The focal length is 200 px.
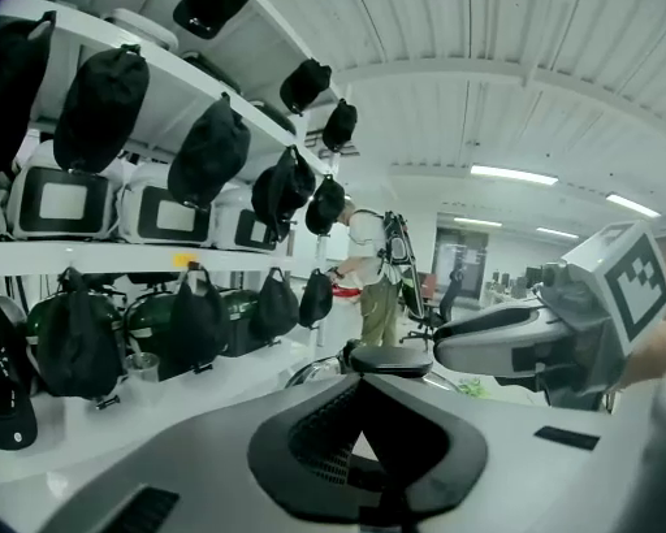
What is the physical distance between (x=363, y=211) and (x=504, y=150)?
246.1cm

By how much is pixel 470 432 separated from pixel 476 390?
0.628 m

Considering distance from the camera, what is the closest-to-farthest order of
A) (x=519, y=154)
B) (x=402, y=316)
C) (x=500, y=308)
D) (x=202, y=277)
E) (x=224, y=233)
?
1. (x=500, y=308)
2. (x=202, y=277)
3. (x=224, y=233)
4. (x=519, y=154)
5. (x=402, y=316)

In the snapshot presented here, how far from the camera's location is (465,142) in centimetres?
208.6

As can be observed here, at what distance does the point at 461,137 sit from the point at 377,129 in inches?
44.57

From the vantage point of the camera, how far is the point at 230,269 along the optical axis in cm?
51.9

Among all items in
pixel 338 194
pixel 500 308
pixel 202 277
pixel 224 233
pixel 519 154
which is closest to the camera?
pixel 500 308

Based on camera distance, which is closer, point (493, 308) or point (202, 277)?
point (493, 308)

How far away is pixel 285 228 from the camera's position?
66.5 cm

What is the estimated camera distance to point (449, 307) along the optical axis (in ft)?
7.658

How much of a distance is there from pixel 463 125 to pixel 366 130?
4.257ft

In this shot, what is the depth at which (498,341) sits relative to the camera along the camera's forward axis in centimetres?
9.7

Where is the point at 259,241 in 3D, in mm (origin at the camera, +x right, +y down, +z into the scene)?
(-320, -111, 842)

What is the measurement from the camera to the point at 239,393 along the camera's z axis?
537 mm

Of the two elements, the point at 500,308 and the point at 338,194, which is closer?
the point at 500,308

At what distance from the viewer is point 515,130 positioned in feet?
4.861

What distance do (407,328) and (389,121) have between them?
307.3cm

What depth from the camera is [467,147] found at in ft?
7.126

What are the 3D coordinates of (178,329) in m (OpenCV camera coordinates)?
(-0.340, 0.132, 0.368)

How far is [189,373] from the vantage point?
1.768 ft

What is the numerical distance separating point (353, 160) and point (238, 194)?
3.404 m

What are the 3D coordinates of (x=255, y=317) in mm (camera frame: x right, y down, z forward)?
(-250, 162, 606)

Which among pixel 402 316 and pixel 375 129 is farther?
pixel 402 316
